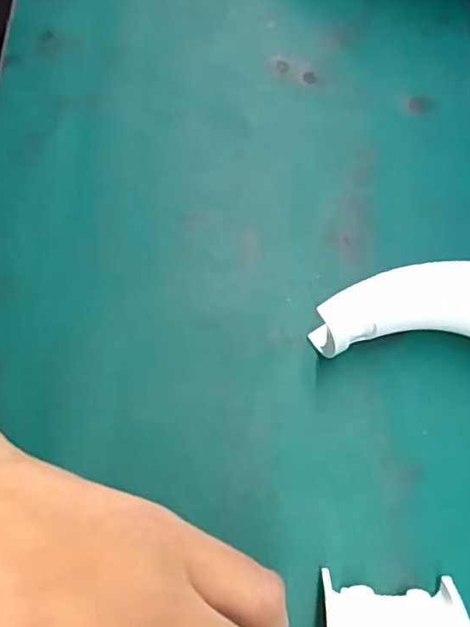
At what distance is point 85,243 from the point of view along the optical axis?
0.245m

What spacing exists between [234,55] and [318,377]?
5.95 inches

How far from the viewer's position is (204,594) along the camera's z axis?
0.131m

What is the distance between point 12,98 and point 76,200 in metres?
0.056

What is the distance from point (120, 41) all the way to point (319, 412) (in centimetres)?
18.4

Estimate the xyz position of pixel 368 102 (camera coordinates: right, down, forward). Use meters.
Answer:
(0.059, -0.091, 0.269)

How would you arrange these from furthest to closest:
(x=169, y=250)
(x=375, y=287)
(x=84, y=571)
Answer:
(x=169, y=250)
(x=375, y=287)
(x=84, y=571)

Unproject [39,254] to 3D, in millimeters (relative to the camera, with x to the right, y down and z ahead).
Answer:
(-76, -22, 244)

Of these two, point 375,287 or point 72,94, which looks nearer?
point 375,287

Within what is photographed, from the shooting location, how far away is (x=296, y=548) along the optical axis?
8.09 inches

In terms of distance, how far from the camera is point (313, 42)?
0.280m

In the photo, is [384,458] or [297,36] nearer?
[384,458]

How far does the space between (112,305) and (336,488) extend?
0.106 meters

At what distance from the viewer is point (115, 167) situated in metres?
0.253

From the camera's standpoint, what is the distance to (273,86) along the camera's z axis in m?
0.270

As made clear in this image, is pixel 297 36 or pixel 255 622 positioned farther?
pixel 297 36

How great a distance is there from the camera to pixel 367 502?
208 millimetres

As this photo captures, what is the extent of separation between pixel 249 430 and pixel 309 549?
0.045 m

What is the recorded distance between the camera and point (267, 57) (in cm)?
27.5

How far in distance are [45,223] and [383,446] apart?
155 millimetres

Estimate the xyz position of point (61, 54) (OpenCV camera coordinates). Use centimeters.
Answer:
(-7.4, -11.1, 27.4)

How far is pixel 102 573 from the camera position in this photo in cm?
12.1

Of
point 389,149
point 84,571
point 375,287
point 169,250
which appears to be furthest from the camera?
point 389,149
